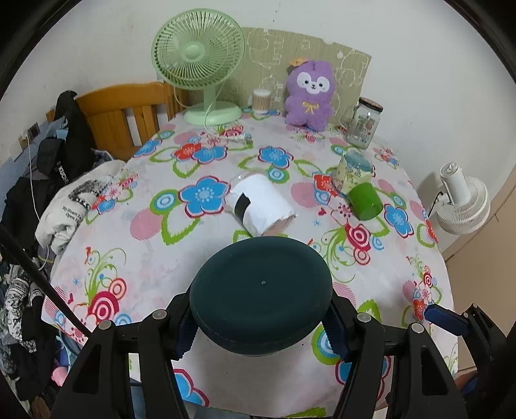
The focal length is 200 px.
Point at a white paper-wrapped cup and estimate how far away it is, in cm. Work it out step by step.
Pixel: (253, 198)
Edges: (240, 221), (275, 188)
Size in the image = sqrt((275 - 240)^2 + (221 - 188)^2) = 48 px
True size ≈ 6.0 cm
Distance = focal length * true size / size in the image = 200 * 6.0 / 48 = 25.0 cm
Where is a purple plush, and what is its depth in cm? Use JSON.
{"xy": [310, 85], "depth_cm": 42.8}
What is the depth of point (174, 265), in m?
0.24
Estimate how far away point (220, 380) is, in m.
0.16
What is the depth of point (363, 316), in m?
0.07
